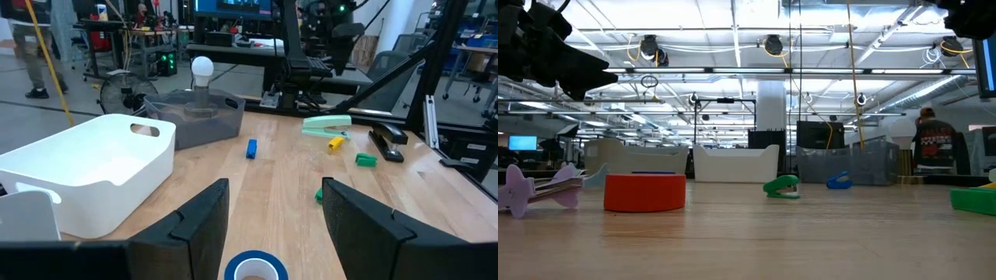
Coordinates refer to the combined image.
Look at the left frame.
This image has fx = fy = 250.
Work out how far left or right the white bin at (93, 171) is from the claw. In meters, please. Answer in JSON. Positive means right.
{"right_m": -0.266}

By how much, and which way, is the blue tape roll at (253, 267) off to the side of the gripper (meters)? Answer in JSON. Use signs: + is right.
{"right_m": -0.008}

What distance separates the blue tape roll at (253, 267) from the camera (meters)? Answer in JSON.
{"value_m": 0.252}

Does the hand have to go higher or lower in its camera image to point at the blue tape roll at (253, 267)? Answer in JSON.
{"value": "down"}

